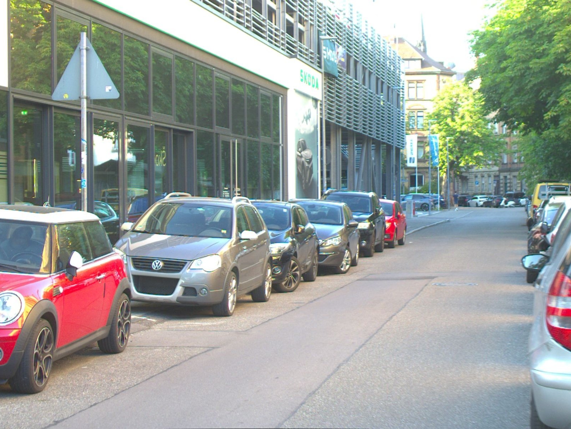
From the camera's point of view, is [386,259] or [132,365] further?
[386,259]

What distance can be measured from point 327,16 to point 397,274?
2124 cm

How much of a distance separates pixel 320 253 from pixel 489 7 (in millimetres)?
28390

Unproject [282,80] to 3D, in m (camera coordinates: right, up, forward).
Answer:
(-0.09, 3.95, 36.40)

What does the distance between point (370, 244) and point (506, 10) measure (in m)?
21.4

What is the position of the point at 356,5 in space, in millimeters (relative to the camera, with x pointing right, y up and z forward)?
(2996, 8746, 51763)

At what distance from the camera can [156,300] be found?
50.0 feet

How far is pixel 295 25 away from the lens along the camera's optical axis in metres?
46.4

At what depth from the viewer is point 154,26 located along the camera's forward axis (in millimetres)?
24430

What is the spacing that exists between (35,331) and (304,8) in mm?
32118

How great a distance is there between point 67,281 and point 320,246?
1200cm

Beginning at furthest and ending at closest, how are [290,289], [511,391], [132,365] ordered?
[290,289]
[132,365]
[511,391]

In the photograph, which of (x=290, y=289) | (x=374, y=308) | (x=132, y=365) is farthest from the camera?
(x=290, y=289)

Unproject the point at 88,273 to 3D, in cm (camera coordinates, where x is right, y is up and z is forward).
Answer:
(-174, -52, 1078)

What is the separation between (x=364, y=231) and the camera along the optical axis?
26.7 metres

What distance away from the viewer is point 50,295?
32.4ft

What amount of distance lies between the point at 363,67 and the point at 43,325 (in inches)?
1782

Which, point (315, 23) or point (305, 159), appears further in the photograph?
point (315, 23)

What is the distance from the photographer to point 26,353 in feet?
31.3

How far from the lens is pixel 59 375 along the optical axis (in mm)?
10801

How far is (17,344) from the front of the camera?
935cm

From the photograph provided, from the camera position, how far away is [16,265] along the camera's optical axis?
1043 cm

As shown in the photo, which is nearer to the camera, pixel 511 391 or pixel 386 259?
pixel 511 391
